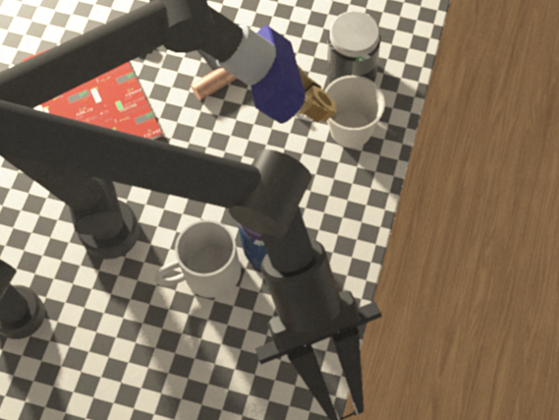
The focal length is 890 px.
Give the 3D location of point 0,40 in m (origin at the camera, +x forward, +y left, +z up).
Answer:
(1.412, 0.432, 0.262)

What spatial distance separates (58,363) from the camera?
1.205 m

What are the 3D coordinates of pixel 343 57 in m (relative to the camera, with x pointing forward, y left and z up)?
(1.267, -0.091, 0.218)

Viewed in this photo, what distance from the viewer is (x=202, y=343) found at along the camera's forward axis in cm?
120.9

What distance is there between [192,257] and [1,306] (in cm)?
25.9

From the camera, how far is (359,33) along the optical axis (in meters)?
1.260

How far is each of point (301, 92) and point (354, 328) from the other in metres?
0.318

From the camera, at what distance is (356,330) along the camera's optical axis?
83.1 cm

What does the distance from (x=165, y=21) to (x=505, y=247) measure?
128.7 centimetres

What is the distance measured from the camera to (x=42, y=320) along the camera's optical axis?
1222 millimetres

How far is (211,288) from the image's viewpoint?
119.8 cm

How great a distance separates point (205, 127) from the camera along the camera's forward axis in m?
1.340

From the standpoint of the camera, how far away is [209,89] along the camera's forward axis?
1342 millimetres

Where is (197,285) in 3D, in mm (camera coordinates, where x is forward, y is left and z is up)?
(1194, 108, -101)

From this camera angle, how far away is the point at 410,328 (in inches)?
77.84
